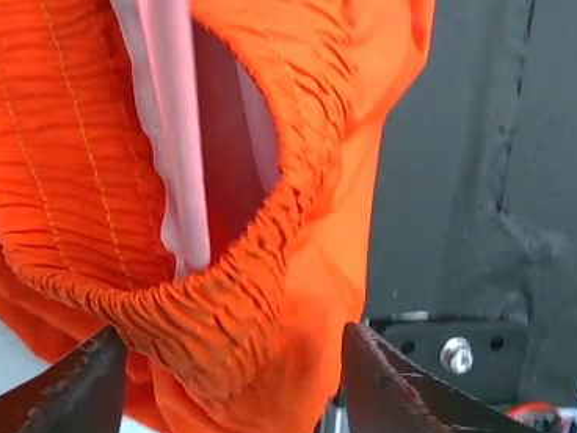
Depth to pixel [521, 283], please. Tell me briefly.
About 268 mm.
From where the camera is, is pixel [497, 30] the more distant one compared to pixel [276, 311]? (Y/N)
Y
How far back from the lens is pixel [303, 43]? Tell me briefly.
Around 148 mm.
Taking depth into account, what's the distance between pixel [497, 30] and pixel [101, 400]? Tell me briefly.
Roughly 199 mm.
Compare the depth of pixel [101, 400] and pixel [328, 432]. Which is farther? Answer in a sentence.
I think pixel [328, 432].
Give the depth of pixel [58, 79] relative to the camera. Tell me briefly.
Depth: 165 mm.
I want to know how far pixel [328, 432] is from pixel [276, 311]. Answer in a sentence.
It comes to 150 mm.
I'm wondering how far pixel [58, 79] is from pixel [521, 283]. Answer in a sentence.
I'd say 203 mm.
